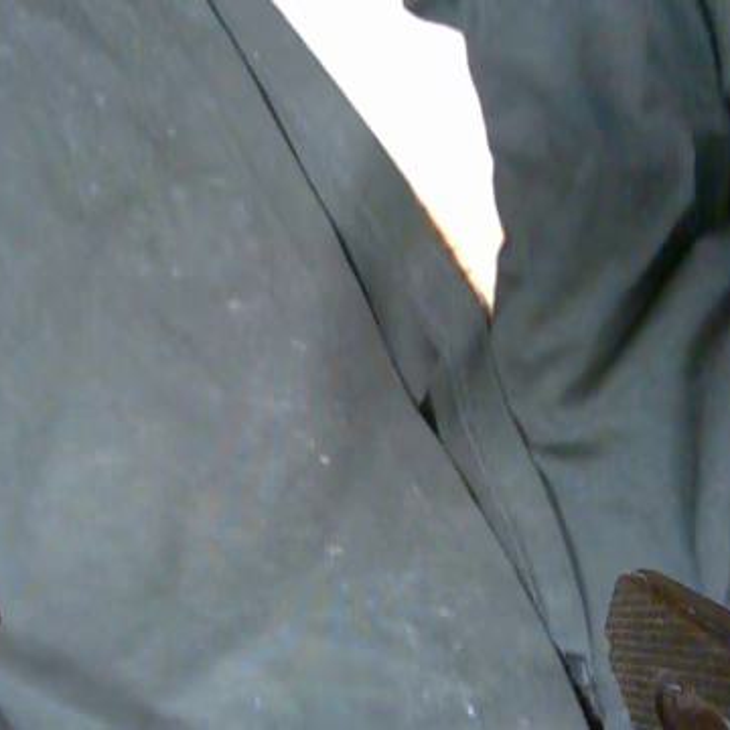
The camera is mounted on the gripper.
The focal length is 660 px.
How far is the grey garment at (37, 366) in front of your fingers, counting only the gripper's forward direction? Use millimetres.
Close to 188 mm.

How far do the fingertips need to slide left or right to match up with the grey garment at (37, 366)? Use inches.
About 4.6 in to the left.

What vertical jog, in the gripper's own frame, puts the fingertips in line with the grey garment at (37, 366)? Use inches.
Move the gripper 2.0 in down.

